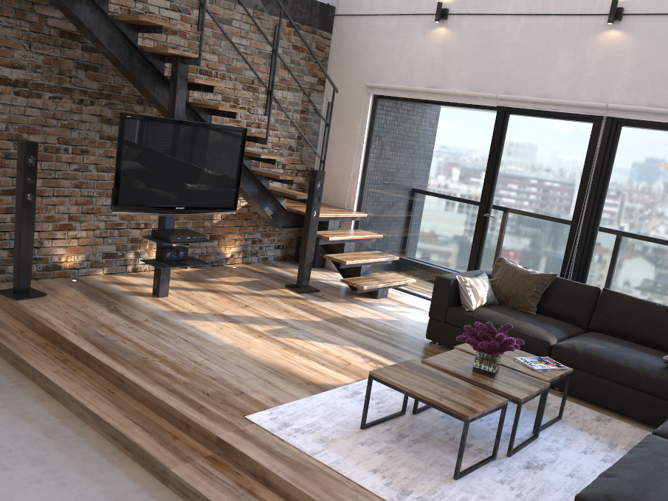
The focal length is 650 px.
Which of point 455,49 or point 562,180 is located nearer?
point 562,180

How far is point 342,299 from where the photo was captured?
6.44 meters

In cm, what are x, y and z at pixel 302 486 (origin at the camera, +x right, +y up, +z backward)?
(-14, -109, -300)

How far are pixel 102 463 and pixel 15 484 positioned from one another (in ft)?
1.36

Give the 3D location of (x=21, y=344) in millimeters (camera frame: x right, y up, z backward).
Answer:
(-2125, -639, -4472)

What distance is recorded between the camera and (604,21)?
5.54m

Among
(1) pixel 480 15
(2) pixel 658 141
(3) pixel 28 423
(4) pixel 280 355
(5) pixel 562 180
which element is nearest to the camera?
(3) pixel 28 423

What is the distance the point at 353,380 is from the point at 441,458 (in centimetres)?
106

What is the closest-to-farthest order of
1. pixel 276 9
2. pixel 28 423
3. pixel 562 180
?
pixel 28 423, pixel 562 180, pixel 276 9

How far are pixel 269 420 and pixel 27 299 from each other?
258 cm

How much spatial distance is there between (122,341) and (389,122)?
3924mm

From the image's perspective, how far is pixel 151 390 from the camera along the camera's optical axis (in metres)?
3.79

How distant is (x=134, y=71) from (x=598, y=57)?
3879mm

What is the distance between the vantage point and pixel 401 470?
3263 millimetres

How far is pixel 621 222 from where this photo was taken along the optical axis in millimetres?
5591

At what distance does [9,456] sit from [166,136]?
2.71 metres

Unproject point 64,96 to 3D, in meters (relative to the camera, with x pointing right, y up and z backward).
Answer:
(-2.22, 1.27, -5.47)

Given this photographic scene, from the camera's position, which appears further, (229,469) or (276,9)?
(276,9)

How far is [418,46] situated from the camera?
6.80 metres

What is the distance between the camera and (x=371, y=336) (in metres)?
5.38

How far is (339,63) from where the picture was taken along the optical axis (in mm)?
7509

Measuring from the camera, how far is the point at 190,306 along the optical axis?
5.51 meters
